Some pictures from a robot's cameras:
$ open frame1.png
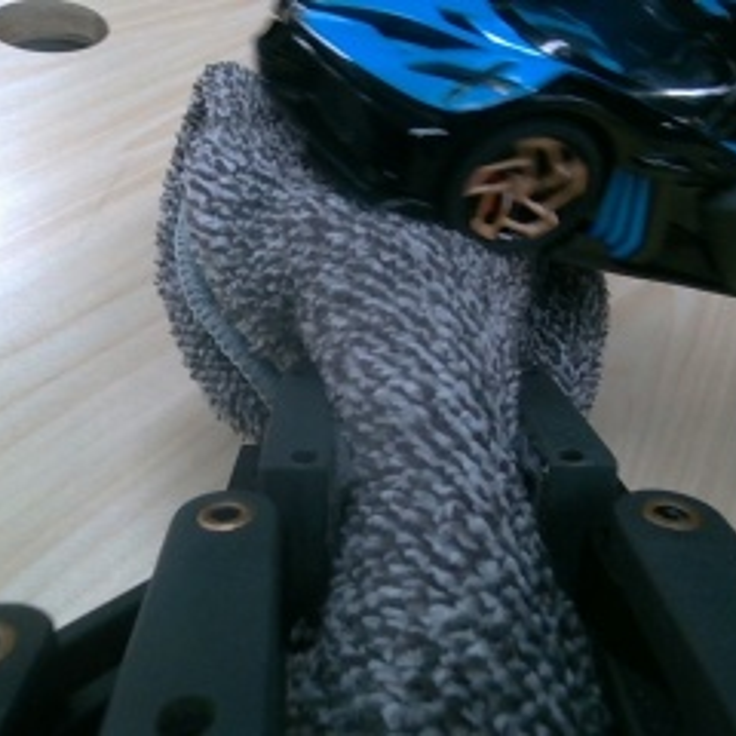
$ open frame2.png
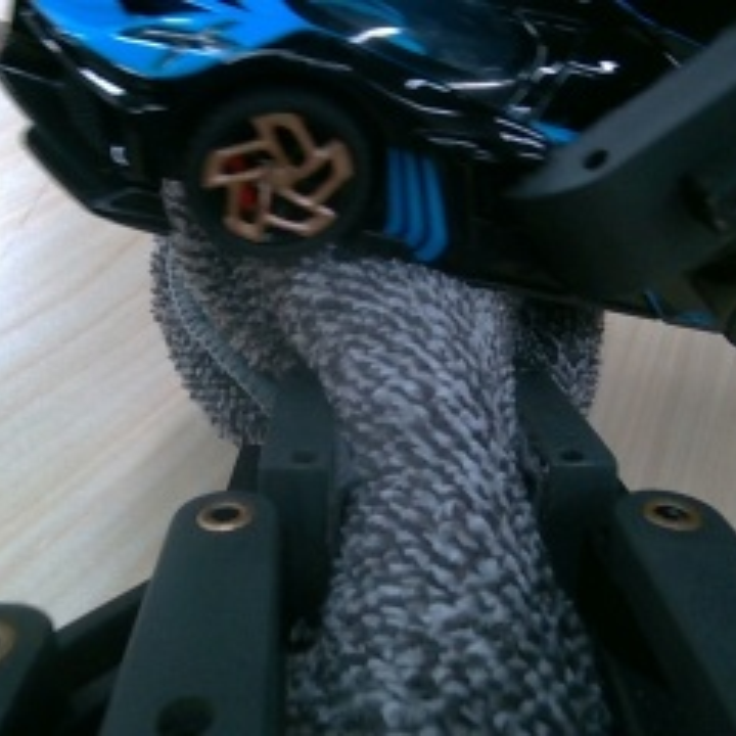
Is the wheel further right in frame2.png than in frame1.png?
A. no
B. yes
A. no

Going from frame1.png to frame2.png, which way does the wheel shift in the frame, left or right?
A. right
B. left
B. left

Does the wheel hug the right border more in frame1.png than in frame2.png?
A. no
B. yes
B. yes

